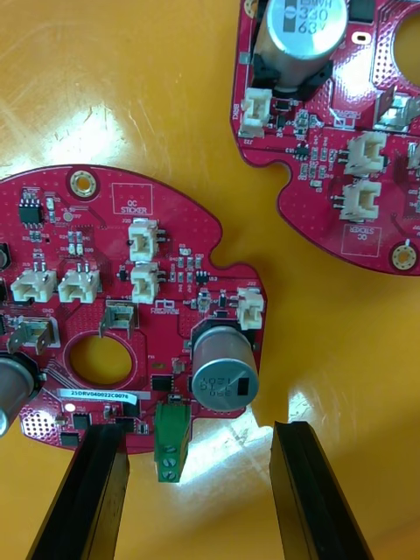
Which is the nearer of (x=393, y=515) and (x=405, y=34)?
(x=405, y=34)

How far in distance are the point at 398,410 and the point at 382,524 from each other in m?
0.046

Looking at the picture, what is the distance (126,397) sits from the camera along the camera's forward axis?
0.104m

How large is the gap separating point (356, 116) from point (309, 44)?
0.080ft

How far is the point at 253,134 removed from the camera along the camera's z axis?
7.9cm

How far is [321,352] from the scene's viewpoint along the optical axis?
0.347 feet

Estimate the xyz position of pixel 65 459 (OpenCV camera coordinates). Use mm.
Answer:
(-46, 64, 115)

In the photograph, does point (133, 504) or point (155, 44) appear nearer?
point (155, 44)

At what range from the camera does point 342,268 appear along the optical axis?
100 millimetres

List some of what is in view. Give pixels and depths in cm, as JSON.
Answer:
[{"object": "circuit board", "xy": [130, 262], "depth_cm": 8.7}]

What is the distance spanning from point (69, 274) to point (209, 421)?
2.55 inches

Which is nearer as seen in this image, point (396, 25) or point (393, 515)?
point (396, 25)

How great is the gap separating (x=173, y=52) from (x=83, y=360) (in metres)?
0.090

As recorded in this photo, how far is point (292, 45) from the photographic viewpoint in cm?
6.4

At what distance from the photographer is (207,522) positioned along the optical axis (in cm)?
12.1

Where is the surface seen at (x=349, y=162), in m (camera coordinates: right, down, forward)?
(0.035, -0.026, 0.080)

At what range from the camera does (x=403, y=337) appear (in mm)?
105

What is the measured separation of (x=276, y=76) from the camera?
7.0 cm
